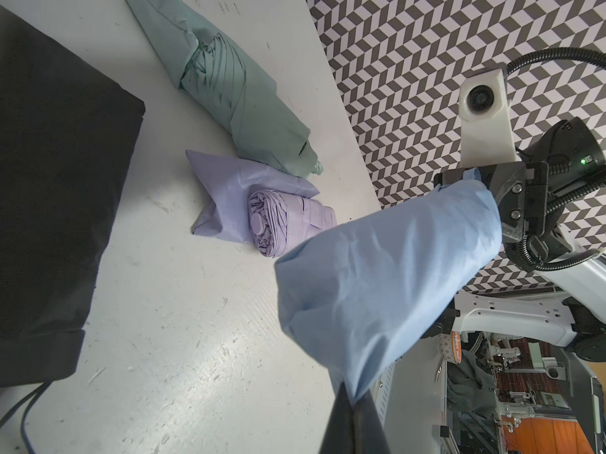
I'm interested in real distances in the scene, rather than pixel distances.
The distance from pixel (89, 188) to pixel (277, 230) is 16 centimeters.
The Euclidean distance from pixel (50, 139) to pixel (255, 362) measures 22 centimeters.
Relative to pixel (50, 139), pixel (216, 310) is further back by 9 centimeters.
From the viewpoint of this photo, pixel (527, 169) is 20 centimeters away.
Between pixel (269, 338) and pixel (89, 188), the more distant from the lens is pixel (269, 338).
The range from the camera to pixel (255, 362) is 27 centimeters.
Pixel (269, 338) lies at a distance from pixel (527, 169) of about 30 centimeters.
Along the camera's viewing axis, pixel (277, 230) is 29 centimeters out.
